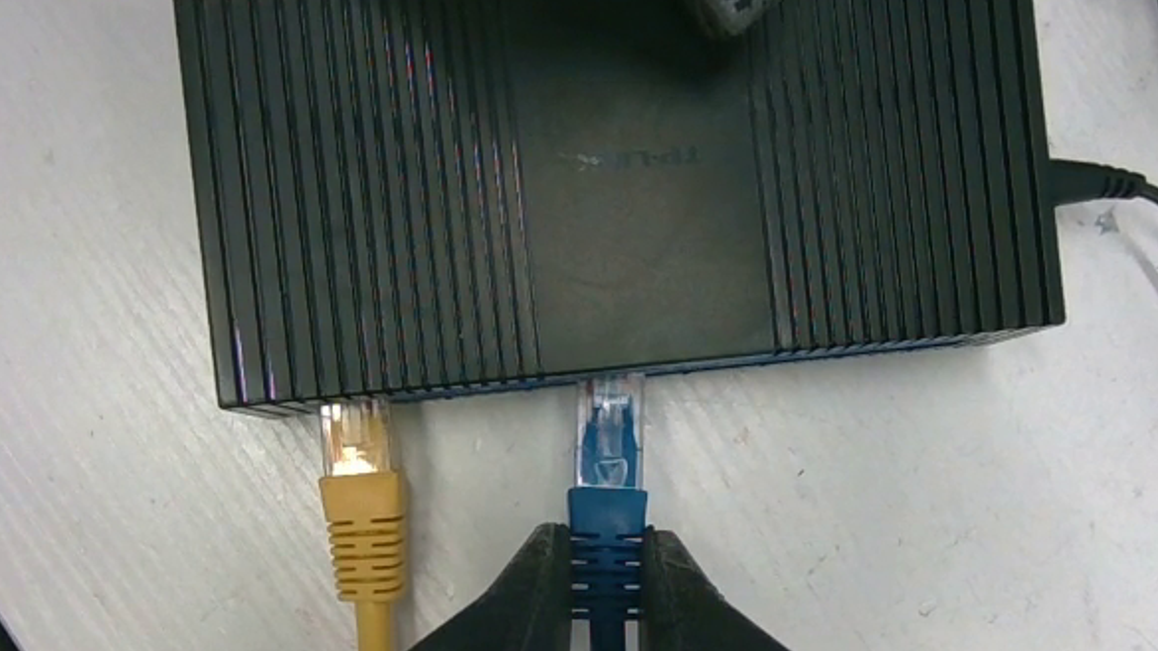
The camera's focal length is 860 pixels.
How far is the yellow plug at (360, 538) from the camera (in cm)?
14.1
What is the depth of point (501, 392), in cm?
16.2
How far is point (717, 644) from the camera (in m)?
0.093
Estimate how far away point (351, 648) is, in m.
0.160
